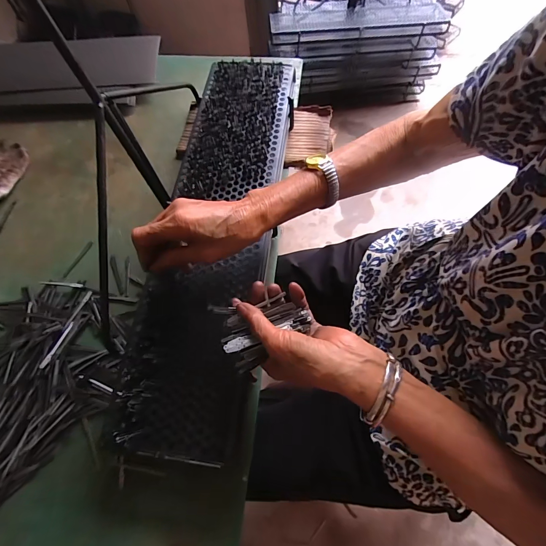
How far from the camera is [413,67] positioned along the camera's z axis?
1.28 meters

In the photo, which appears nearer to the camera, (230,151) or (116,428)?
(116,428)

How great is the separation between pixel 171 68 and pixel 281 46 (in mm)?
647

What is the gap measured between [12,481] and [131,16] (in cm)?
152.6

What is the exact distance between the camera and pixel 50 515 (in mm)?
362

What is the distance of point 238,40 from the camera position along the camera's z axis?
1.50 meters

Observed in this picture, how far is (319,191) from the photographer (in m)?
0.36

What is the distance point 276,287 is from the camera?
13.42 inches

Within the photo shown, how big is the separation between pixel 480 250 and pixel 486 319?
5.9cm

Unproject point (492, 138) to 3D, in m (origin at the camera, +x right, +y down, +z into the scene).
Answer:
(0.190, -0.116, 0.280)

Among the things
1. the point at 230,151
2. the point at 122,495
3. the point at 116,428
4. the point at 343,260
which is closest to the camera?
the point at 116,428

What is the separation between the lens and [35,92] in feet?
2.11

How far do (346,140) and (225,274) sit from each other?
3.901ft

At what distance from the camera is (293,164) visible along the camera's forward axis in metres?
0.55

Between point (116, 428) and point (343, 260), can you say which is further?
point (343, 260)

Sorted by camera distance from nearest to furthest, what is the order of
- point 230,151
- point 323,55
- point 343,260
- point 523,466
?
point 523,466 → point 230,151 → point 343,260 → point 323,55

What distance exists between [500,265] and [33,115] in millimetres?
818

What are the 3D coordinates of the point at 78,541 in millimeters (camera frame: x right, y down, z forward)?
(-213, 293, 353)

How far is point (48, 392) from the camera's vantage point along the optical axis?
1.349 ft

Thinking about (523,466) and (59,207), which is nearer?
(523,466)

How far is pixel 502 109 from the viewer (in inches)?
9.83

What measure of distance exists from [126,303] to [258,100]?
0.37m

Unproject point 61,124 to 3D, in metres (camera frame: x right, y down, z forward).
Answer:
(-0.412, -0.290, 0.629)
